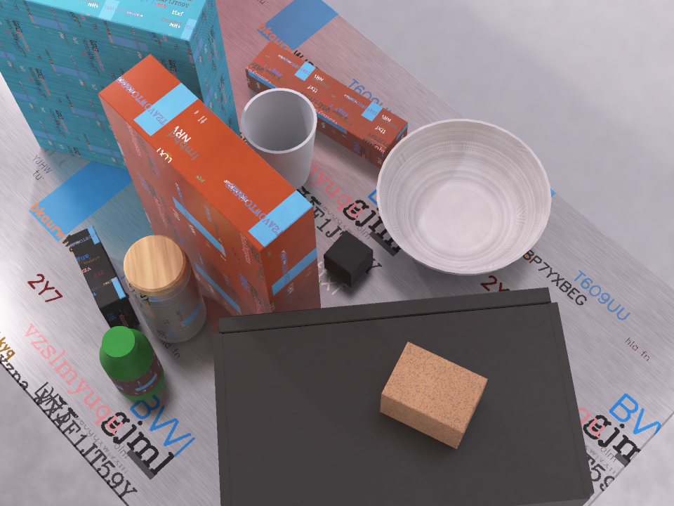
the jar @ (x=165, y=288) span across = 0.059 m.
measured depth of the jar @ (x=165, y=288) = 0.941 m.
